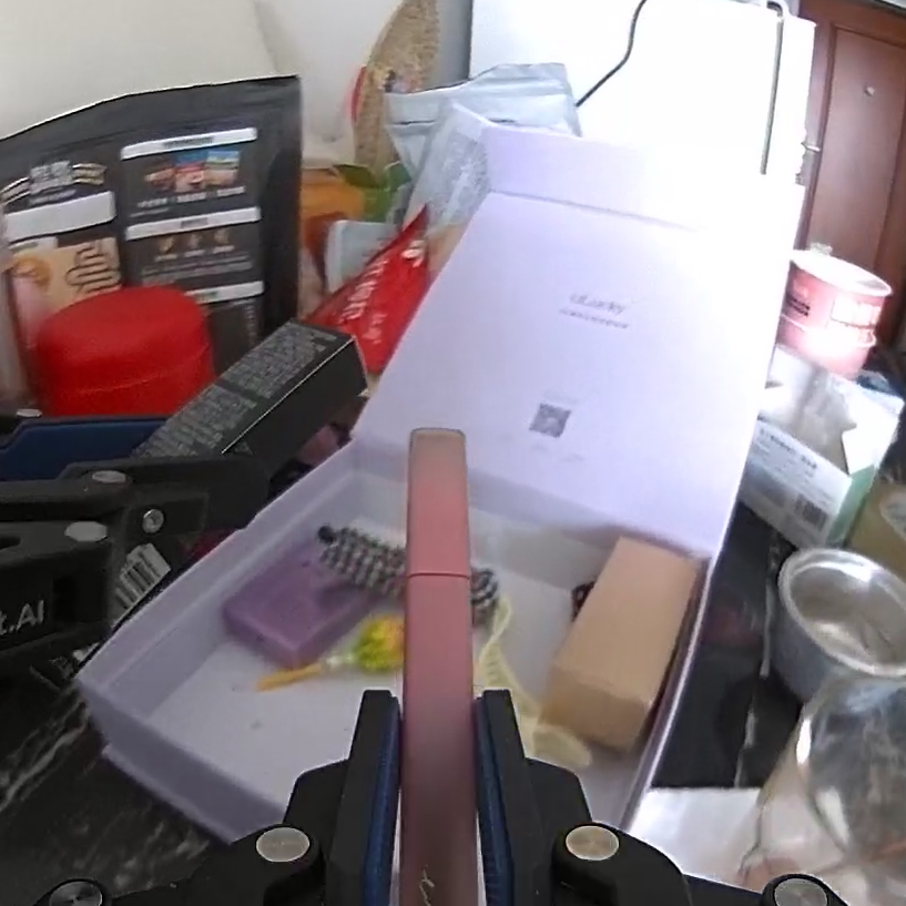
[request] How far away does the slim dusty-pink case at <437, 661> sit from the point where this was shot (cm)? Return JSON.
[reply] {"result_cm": 12.5}
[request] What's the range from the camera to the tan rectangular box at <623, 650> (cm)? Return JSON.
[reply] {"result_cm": 27.7}
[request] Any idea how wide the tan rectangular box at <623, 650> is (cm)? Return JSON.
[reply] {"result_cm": 4.7}
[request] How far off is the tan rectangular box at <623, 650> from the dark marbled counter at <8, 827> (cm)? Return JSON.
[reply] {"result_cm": 28.9}
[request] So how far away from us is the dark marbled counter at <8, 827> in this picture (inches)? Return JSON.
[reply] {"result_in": 9.7}
